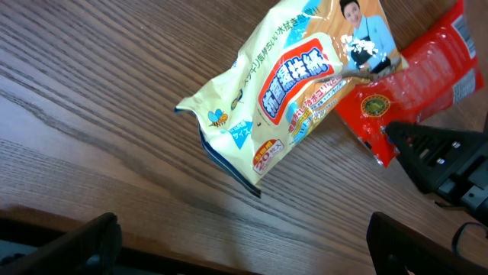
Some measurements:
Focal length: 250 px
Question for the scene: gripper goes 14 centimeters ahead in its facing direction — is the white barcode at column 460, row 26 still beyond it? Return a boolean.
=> true
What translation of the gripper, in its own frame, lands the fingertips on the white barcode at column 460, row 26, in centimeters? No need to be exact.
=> Move 22 centimeters right, 6 centimeters up and 20 centimeters forward.
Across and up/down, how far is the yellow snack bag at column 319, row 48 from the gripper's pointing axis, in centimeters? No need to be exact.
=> You'd move 6 centimeters right and 5 centimeters up.
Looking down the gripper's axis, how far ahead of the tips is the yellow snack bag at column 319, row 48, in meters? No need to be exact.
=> I'd say 0.15 meters.
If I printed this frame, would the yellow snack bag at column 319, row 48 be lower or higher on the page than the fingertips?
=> In the frame, the yellow snack bag at column 319, row 48 appears higher than the fingertips.
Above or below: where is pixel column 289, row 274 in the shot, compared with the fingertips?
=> Pixel column 289, row 274 appears below the fingertips in the shot.
